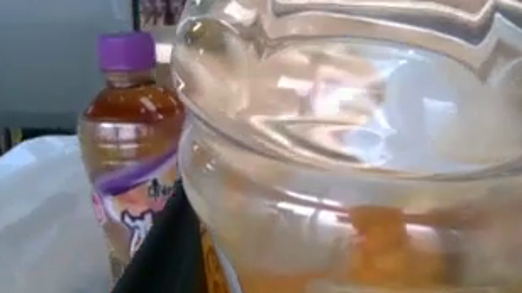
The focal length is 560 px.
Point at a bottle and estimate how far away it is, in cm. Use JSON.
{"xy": [134, 116], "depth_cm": 29.0}
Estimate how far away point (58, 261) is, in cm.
38.8
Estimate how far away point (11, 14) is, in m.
0.535
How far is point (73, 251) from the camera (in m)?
0.392
